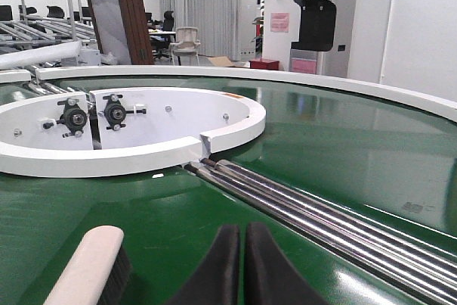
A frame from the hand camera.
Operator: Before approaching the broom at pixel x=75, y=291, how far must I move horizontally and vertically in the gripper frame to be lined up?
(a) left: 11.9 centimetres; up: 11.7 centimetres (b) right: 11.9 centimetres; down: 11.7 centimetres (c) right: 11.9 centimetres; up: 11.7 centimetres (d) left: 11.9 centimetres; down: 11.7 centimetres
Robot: d
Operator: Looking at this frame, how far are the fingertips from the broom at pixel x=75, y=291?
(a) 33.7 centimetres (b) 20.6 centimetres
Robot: b
